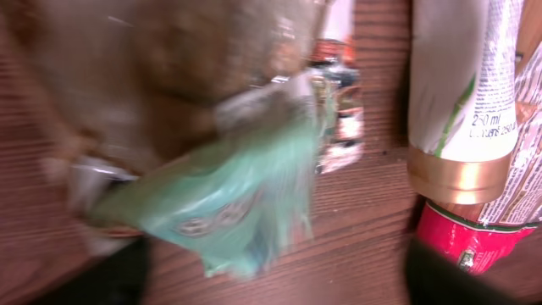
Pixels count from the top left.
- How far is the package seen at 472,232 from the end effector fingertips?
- About 15.8 cm from the package seen at 472,232.
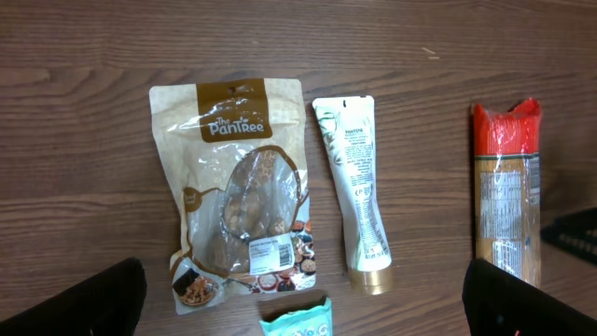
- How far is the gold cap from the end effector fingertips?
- About 24.3 cm from the gold cap.
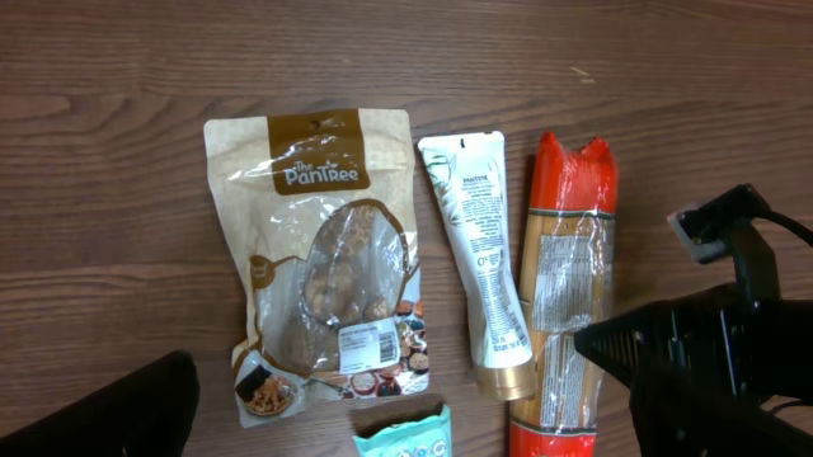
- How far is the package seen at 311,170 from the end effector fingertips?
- About 23.0 cm from the package seen at 311,170.
